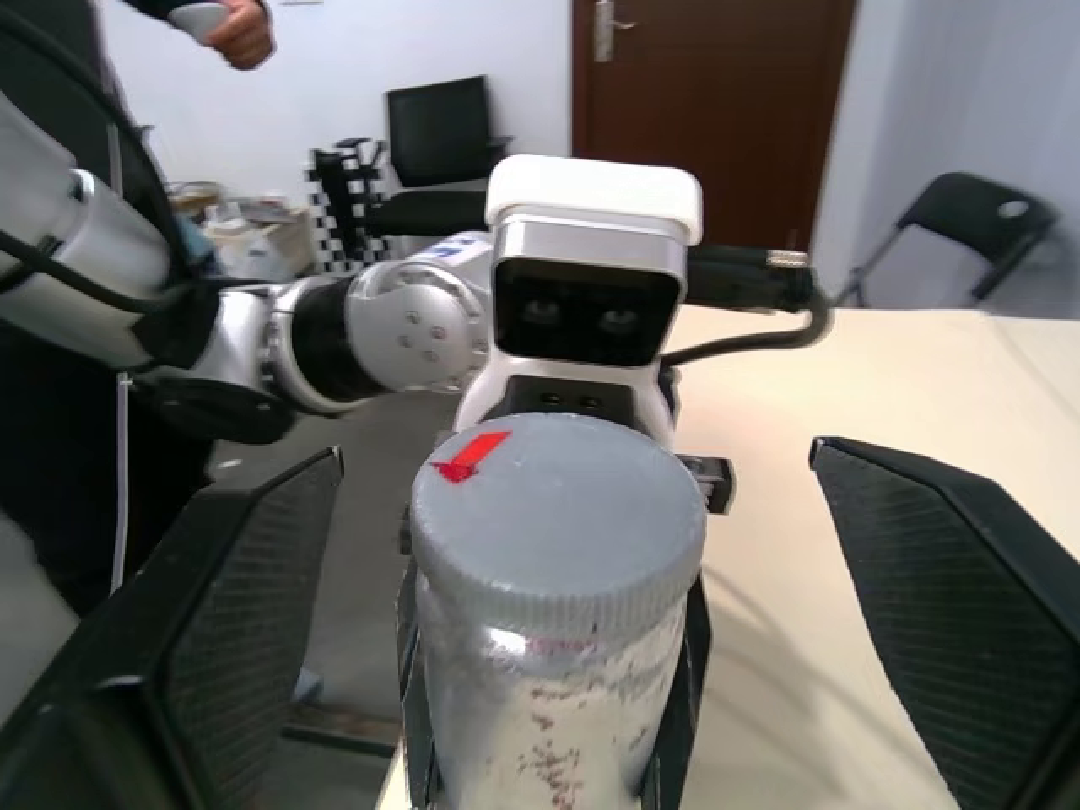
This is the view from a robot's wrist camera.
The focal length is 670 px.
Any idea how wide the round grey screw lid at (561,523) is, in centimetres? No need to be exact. About 4 cm.
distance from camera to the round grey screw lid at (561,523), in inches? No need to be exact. The depth is 3 in.
